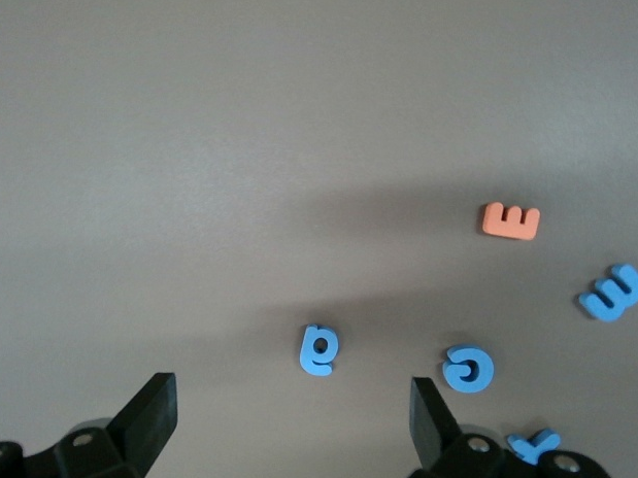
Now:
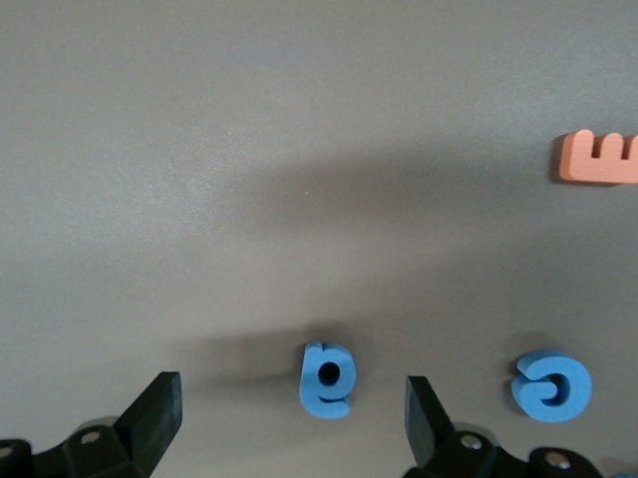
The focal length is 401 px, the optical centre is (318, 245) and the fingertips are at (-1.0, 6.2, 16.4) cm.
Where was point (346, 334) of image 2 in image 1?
[334, 321]
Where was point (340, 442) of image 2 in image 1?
[324, 394]
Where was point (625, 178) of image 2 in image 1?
[522, 236]
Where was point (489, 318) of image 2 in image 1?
[430, 319]
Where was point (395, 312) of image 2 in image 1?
[368, 309]
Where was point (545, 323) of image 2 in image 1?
[467, 326]
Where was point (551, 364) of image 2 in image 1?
[468, 353]
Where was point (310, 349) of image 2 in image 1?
[309, 328]
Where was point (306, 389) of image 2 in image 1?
[304, 354]
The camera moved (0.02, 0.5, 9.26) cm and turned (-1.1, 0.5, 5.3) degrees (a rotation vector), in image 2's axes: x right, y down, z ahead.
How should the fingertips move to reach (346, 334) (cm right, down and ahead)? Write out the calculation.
Same point in image 1: (334, 321)
Lens distortion: small
Corrected for the turn = (334, 321) rotated by (1.1, -0.5, -5.3) degrees = (337, 311)
Parallax in y = 311 - 334 = -23 px
Pixels from centre = 311 - 245 = 66 px
Depth = (focal length * move down - pixels from centre * move ahead) / parallax = (401 * 0.5 - 66 * 9.26) / (-23) = (200.5 - 611.16) / (-23) = -410.66 / (-23) = 17.9 cm
Right of the camera = (x - centre x) * depth / focal length = (346 - 318) * 17.9 / 401 = 1.2 cm
Down from the camera = (y - centre y) * depth / focal length = (334 - 245) * 17.9 / 401 = 4.0 cm
From the fingertips = (right, down, depth) - fingertips = (1.2, 4.0, 17.9) - (-1.0, 6.2, 16.4) = (2.2, -2.2, 1.5) cm
Between the fingers? no
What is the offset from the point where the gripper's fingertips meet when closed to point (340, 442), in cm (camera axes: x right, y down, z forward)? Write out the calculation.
Same point in image 1: (324, 394)
Lens distortion: small
Corrected for the turn = (324, 394) rotated by (1.1, -0.5, -5.3) degrees = (334, 384)
Parallax in y = 384 - 442 = -58 px
Pixels from centre = 384 - 245 = 139 px
Depth = (focal length * move down - pixels from centre * move ahead) / parallax = (401 * 0.5 - 139 * 9.26) / (-58) = (200.5 - 1287.14) / (-58) = -1086.64 / (-58) = 18.7 cm
Right of the camera = (x - centre x) * depth / focal length = (340 - 318) * 18.7 / 401 = 1.0 cm
Down from the camera = (y - centre y) * depth / focal length = (442 - 245) * 18.7 / 401 = 9.2 cm
From the fingertips = (right, down, depth) - fingertips = (1.0, 9.2, 18.7) - (-1.0, 6.2, 16.4) = (2.0, 3.0, 2.3) cm
Between the fingers? no
